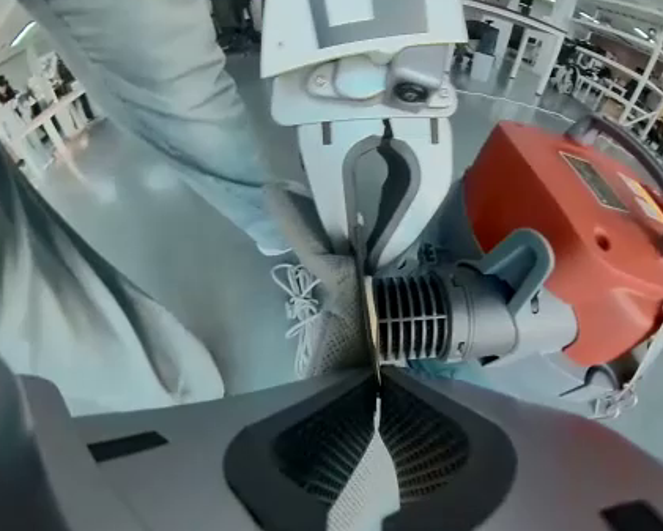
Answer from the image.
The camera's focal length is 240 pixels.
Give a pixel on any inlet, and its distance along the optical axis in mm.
x=419, y=319, 126 millimetres
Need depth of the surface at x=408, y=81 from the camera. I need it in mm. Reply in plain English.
The z-distance from the camera to the surface at x=408, y=81 is 84 millimetres.
